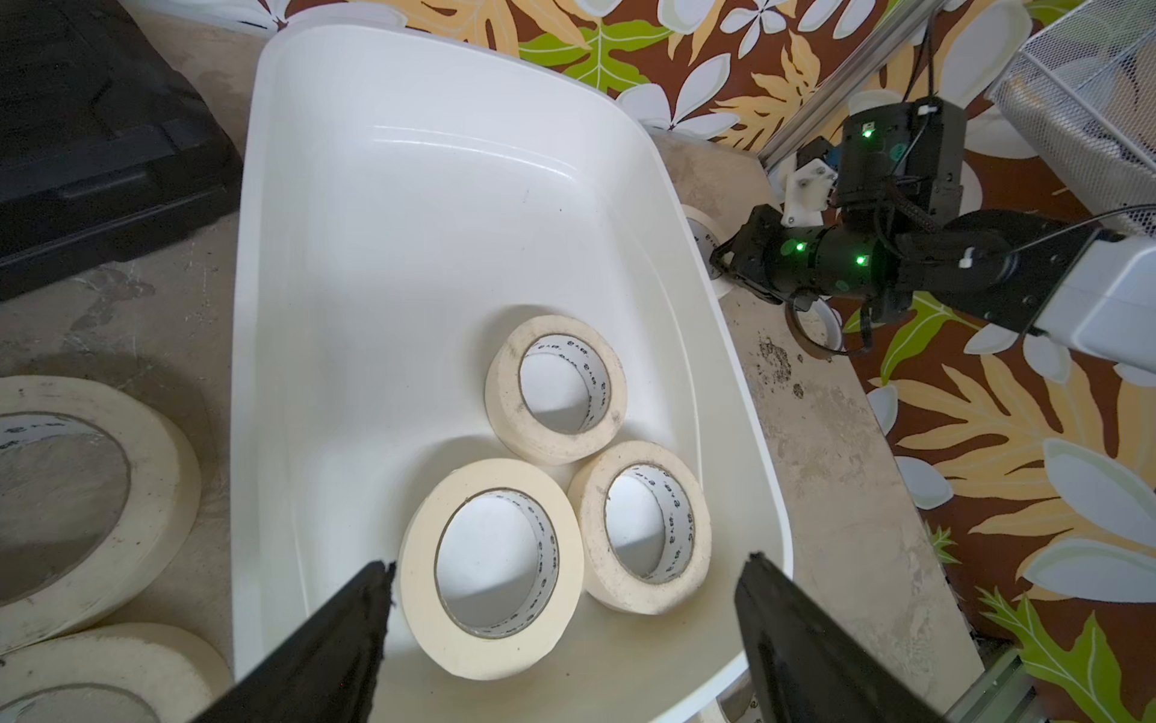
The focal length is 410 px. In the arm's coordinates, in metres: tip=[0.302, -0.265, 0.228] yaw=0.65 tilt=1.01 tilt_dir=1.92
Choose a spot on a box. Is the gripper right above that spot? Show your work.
Box: pixel (375, 219)
Spot straight below the gripper: (437, 581)
Offset right in the picture ~ -0.089 m
Offset up in the picture ~ 0.255 m
Picture right, in the arm's axes = (cos(yaw), sin(yaw)) = (cos(0.65), sin(0.65)) = (0.796, 0.605)
Picture up, in the arm's axes = (-sin(yaw), cos(yaw)) = (-0.605, 0.796)
Move = offset right * picture right + offset up * picture up = -0.089 * (0.796, 0.605) + 0.255 * (-0.605, 0.796) = (-0.225, 0.149) m
Target = tip + move = (0.302, -0.265) + (-0.225, 0.149) = (0.077, -0.116) m
Length of the move = sqrt((-0.225)**2 + 0.149**2) = 0.270 m
Lined up (within 0.02 m)? 0.270 >= 0.02, so no
